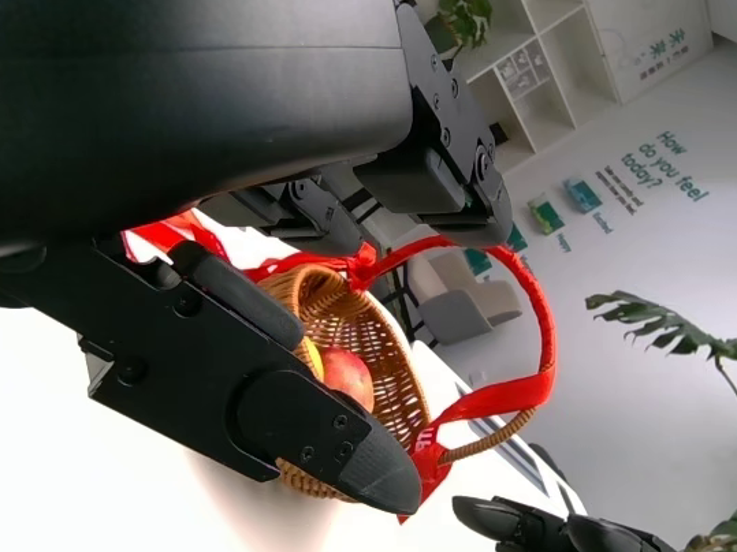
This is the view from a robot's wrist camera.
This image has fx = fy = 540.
Between the surface at (479, 484) and the surface at (380, 536), the nearer to the camera turns out to be the surface at (380, 536).
In the comparison between the surface at (590, 339) and the surface at (547, 155), the closer to the camera is the surface at (590, 339).
The surface at (464, 335) has a depth from the camera of 299 centimeters.
Measured point to point, the surface at (547, 155) and the surface at (464, 335) are 162 centimeters apart.
Depth-wise, of the surface at (146, 323) and the surface at (707, 365), the nearer is the surface at (146, 323).
The direct distance between the surface at (590, 339) and the surface at (707, 365) works out to 59 centimeters.
The distance from the surface at (479, 484) to the surface at (146, 323) is 71 centimeters.
